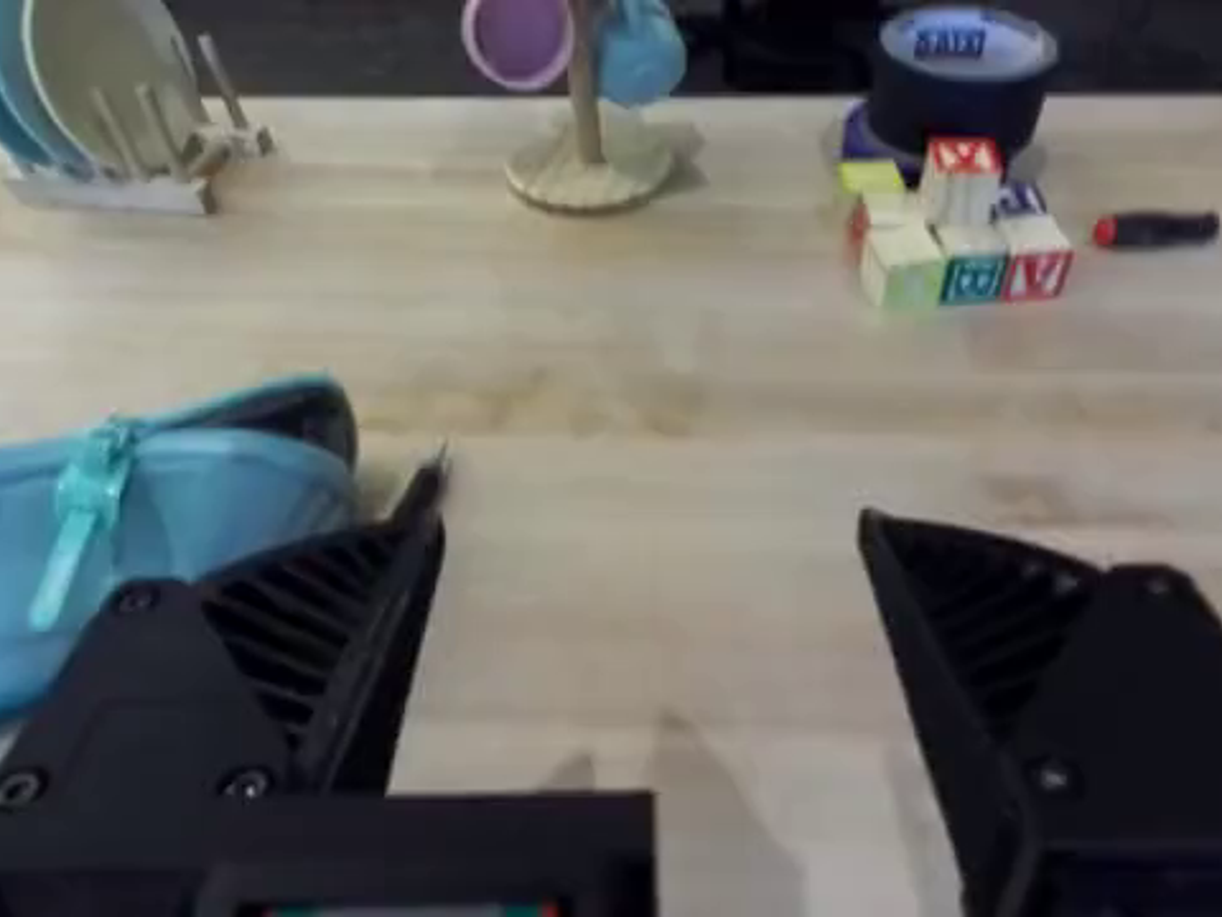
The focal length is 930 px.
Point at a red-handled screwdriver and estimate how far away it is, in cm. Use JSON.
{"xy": [1190, 227], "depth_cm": 47.9}
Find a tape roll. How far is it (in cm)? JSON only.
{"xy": [961, 75], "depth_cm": 47.0}
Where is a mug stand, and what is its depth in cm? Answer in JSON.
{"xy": [579, 115], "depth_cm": 52.7}
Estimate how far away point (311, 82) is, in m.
2.63
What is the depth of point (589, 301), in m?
0.47
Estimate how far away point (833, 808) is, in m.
0.29
